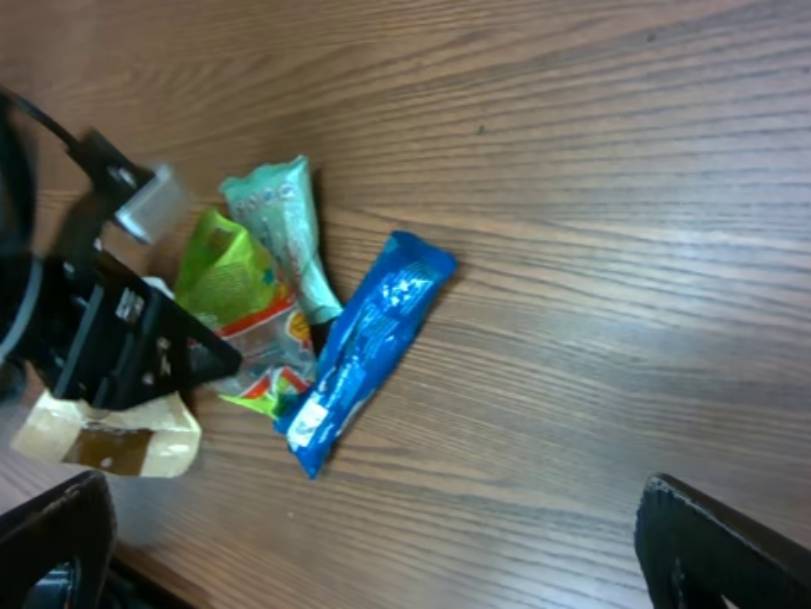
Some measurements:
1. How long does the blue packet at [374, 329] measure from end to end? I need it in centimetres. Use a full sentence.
Measured along its longest side, the blue packet at [374, 329] is about 17 centimetres.
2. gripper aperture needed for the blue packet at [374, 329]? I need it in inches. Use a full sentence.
In reality, the blue packet at [374, 329] is 2 inches wide.
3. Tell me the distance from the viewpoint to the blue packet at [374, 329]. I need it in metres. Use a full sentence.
The blue packet at [374, 329] is at a depth of 0.36 metres.
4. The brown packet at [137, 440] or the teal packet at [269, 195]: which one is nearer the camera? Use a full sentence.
In the comparison between the brown packet at [137, 440] and the teal packet at [269, 195], the closer to the camera is the teal packet.
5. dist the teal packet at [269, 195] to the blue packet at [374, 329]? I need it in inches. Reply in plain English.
Straight-line distance, the teal packet at [269, 195] to the blue packet at [374, 329]: 5 inches.
